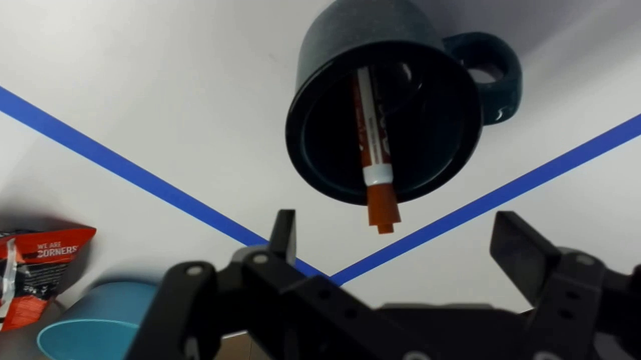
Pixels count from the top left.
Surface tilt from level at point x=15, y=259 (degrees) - 41°
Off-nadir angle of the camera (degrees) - 43°
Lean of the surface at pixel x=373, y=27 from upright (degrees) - 4°
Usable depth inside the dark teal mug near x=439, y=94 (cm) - 9 cm
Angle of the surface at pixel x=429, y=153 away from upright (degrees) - 8°
